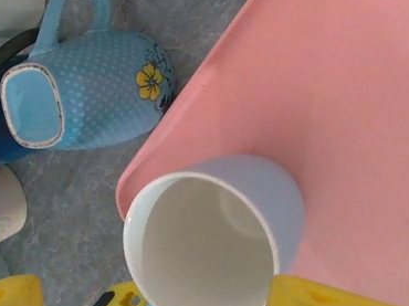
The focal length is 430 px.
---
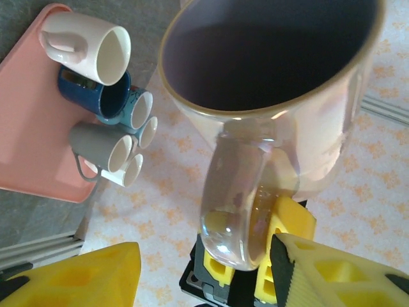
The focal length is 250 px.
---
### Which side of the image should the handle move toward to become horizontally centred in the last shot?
right

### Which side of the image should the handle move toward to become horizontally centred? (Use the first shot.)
right

